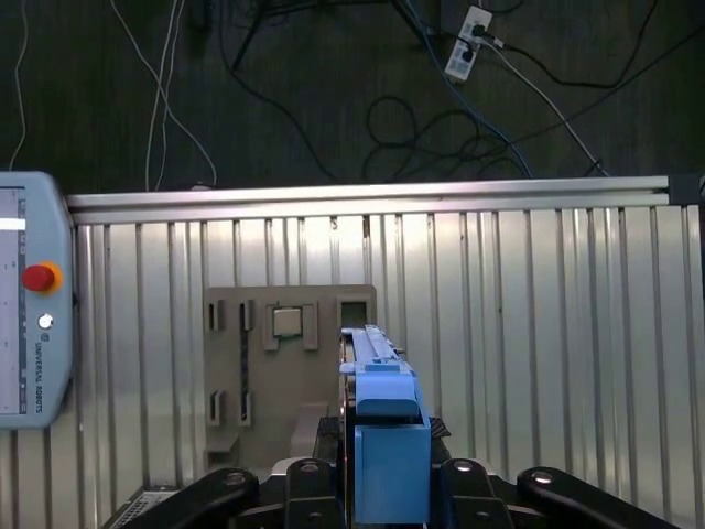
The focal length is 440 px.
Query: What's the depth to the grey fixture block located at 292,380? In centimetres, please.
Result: 52.4
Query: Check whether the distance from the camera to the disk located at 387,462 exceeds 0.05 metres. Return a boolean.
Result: true
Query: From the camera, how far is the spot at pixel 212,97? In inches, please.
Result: 54.4
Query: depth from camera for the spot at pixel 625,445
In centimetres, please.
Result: 53.6
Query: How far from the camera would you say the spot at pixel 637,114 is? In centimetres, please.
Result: 139.7
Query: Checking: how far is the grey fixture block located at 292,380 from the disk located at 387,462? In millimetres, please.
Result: 420
